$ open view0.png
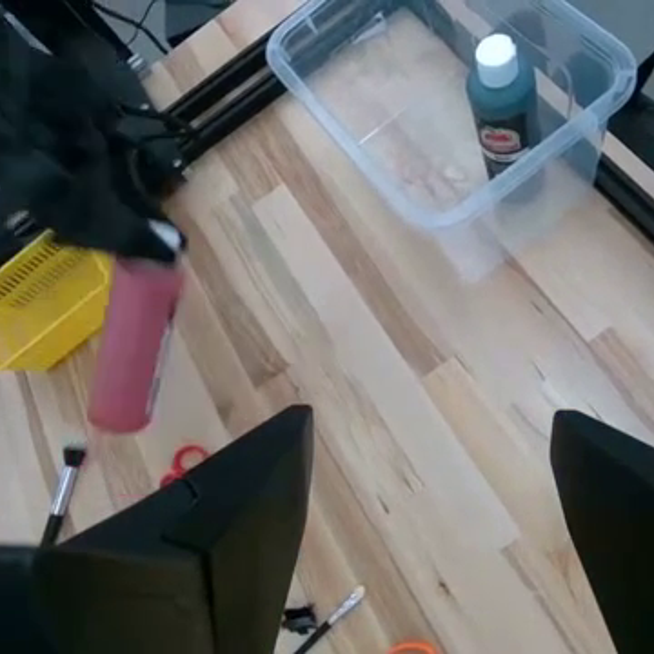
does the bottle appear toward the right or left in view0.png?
left
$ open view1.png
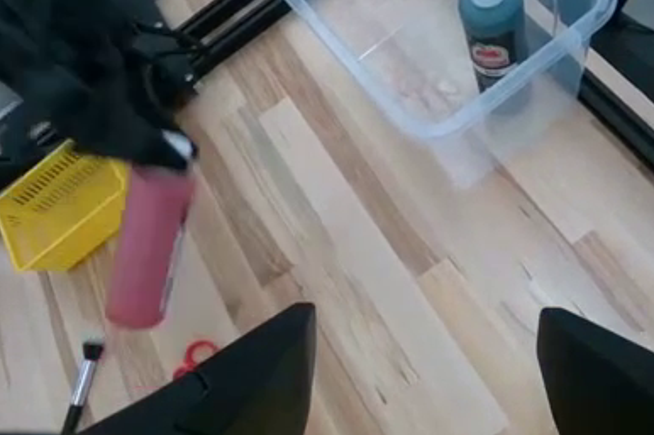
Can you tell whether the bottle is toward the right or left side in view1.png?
left
